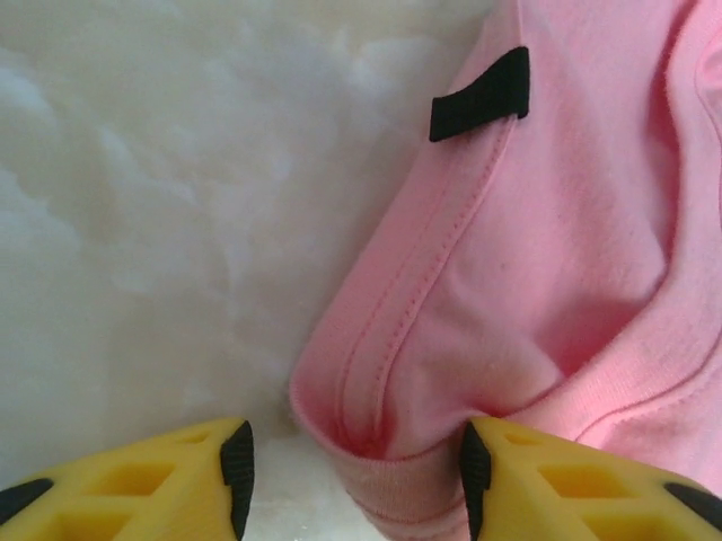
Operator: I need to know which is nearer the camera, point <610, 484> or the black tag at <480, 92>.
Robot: point <610, 484>
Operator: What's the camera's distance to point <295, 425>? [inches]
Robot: 3.9 inches
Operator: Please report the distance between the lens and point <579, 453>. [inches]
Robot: 2.9 inches
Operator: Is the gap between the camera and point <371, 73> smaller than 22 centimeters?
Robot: yes
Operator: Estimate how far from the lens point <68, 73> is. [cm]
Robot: 8.1 centimeters
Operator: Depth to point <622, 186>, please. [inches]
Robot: 4.5 inches
